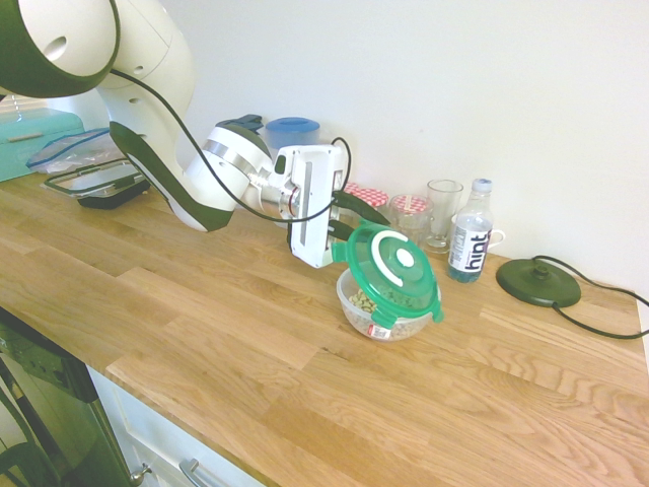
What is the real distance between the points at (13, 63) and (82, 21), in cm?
5.4
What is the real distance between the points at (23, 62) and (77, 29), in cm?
4.2
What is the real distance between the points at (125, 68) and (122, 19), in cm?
4.3
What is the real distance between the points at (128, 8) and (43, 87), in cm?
14.1
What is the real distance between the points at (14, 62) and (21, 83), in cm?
2.0
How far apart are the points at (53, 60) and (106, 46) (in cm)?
12.1
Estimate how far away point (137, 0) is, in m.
0.374
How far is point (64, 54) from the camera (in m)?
0.262
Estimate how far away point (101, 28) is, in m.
0.347
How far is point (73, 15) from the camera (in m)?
0.257
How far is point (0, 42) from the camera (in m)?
0.231
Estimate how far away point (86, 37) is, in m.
0.274
